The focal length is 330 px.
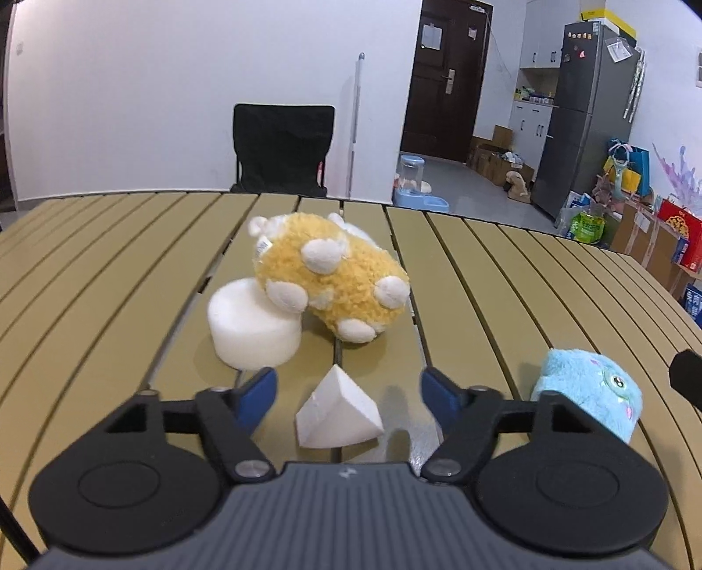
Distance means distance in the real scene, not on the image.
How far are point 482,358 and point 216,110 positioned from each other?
167.1cm

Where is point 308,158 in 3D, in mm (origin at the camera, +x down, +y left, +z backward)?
(-470, 144, -1071)

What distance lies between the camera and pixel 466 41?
2.774m

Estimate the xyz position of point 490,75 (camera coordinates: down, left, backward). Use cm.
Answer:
(-259.5, -167.2, -299.3)

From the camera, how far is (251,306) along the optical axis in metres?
0.191

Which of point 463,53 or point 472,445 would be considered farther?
point 463,53

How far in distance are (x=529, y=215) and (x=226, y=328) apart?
2729 mm

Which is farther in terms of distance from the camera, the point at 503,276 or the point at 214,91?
the point at 214,91

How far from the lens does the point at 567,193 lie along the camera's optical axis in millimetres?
2053

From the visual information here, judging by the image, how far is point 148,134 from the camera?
138.3cm

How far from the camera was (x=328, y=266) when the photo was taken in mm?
173

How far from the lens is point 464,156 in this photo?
359.6cm

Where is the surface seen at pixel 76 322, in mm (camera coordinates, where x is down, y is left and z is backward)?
(24, 220, -195)

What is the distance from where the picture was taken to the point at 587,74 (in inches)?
60.89

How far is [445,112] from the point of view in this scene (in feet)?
10.851

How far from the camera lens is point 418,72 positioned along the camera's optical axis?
305.5 cm

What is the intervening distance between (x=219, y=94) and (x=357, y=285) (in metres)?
1.619

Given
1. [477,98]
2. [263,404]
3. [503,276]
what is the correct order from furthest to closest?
[477,98] > [503,276] > [263,404]

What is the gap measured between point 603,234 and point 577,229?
0.273 metres

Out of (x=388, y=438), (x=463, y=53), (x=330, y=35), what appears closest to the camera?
(x=388, y=438)

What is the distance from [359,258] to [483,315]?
0.138 metres

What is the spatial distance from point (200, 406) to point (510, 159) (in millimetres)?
3741

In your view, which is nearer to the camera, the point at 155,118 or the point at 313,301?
the point at 313,301
